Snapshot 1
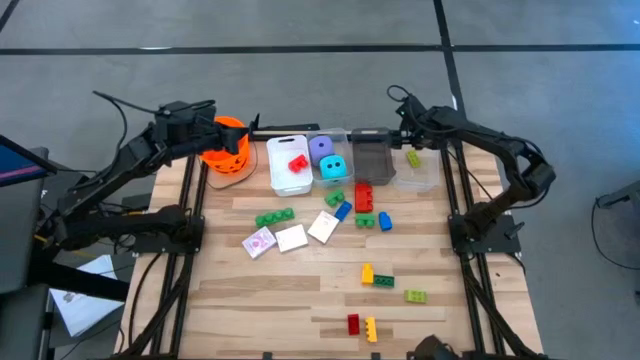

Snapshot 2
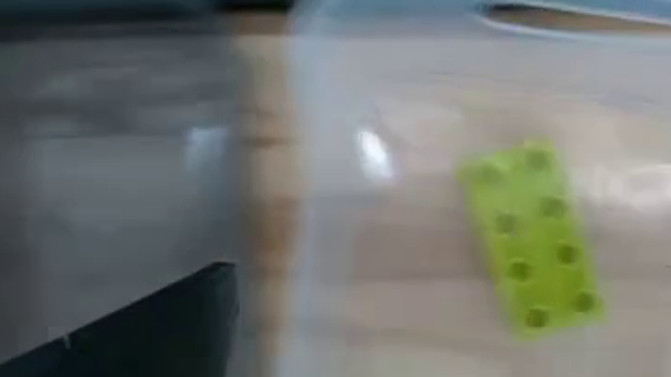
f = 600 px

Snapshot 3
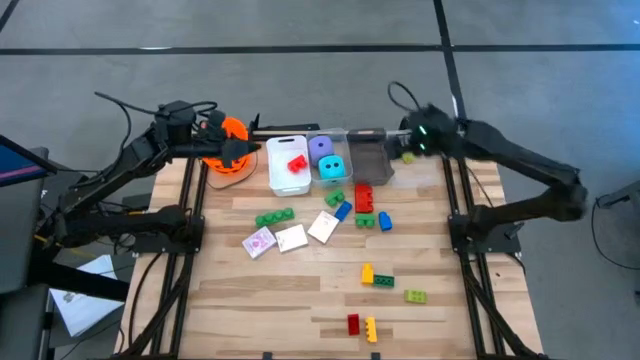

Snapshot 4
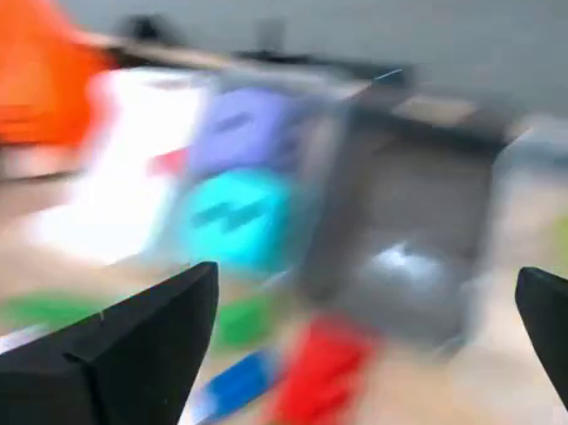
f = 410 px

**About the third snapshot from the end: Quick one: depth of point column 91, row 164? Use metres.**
0.228 m, roughly.

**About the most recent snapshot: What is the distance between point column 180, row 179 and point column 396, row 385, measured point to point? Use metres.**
Around 0.269 m, point to point.

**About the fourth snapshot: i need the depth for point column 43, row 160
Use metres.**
Roughly 0.603 m from the viewpoint.

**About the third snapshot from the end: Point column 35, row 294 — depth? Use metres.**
The depth is 0.230 m.

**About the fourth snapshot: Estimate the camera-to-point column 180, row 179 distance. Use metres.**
Maybe 0.402 m.

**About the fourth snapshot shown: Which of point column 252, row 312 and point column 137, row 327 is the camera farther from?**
Point column 252, row 312 sits farther back.

